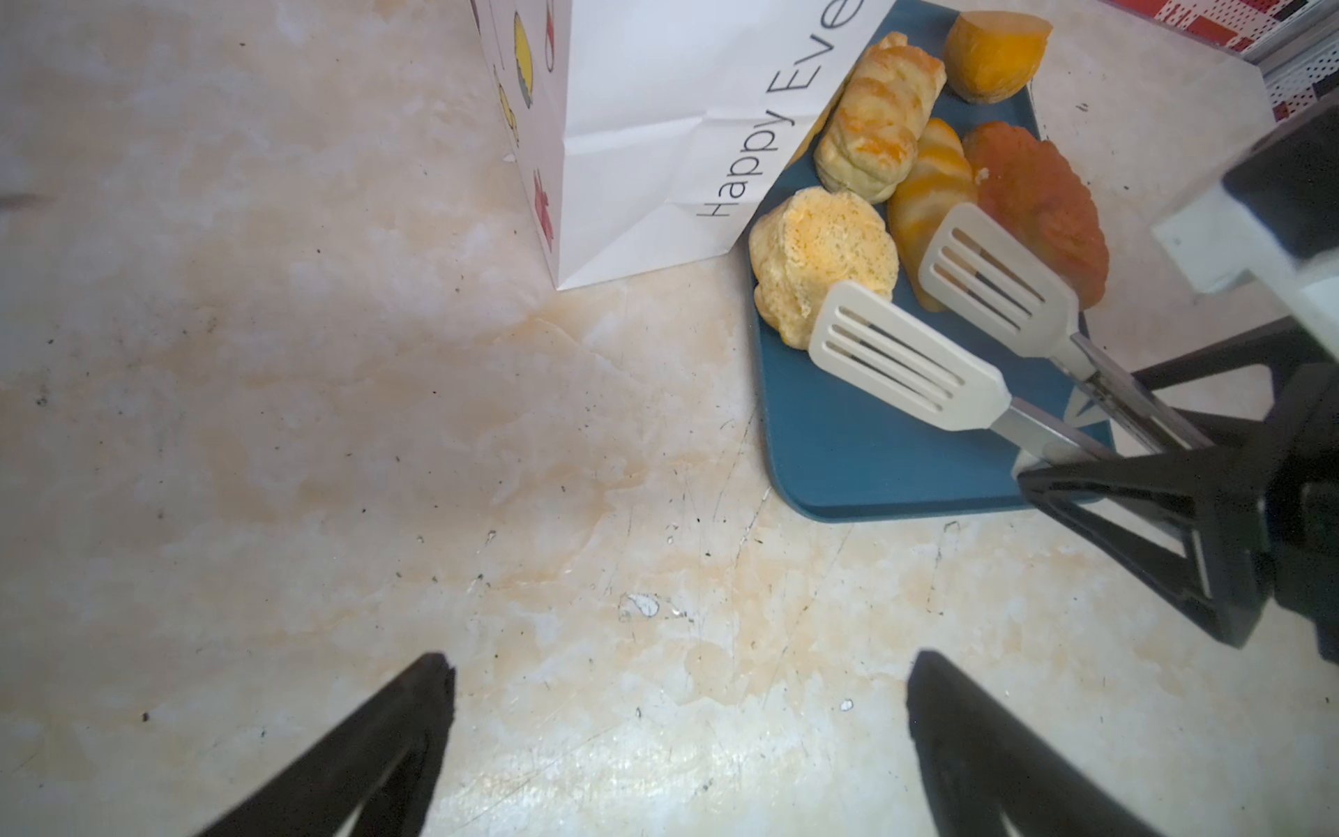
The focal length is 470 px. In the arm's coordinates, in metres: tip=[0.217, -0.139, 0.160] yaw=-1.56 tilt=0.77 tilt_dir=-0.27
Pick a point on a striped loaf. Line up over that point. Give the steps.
Striped loaf: pixel (932, 189)
Going straight down, the gripper lands at: (595, 605)
Error right in the image: about 0.200 m
Error up in the image: about 0.233 m
Image right, in the arm's axes = (cos(yaw), sin(yaw)) = (cos(-1.56), sin(-1.56)) = (0.011, -1.000)
Image up, in the arm's axes = (-sin(yaw), cos(yaw)) = (1.000, 0.011)
Move = error right * image right + error up * image up = 0.200 * (0.011, -1.000) + 0.233 * (1.000, 0.011) = (0.235, -0.197) m
New position = tip + move = (0.217, -0.139) + (0.235, -0.197) = (0.452, -0.336) m
Distance to move = sqrt(0.235^2 + (-0.197)^2) = 0.307 m
Lined up already (within 0.02 m)? 0.307 >= 0.02, so no
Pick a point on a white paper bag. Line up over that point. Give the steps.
White paper bag: pixel (674, 109)
Going straight down, the gripper lands at: (595, 605)
Error right in the image: about 0.007 m
Error up in the image: about 0.165 m
Image right, in the arm's axes = (cos(yaw), sin(yaw)) = (cos(-1.56), sin(-1.56)) = (0.011, -1.000)
Image up, in the arm's axes = (-sin(yaw), cos(yaw)) = (1.000, 0.011)
Move = error right * image right + error up * image up = 0.007 * (0.011, -1.000) + 0.165 * (1.000, 0.011) = (0.165, -0.005) m
New position = tip + move = (0.217, -0.139) + (0.165, -0.005) = (0.382, -0.144) m
Distance to move = sqrt(0.165^2 + (-0.005)^2) = 0.165 m
Lined up already (within 0.02 m)? 0.165 >= 0.02, so no
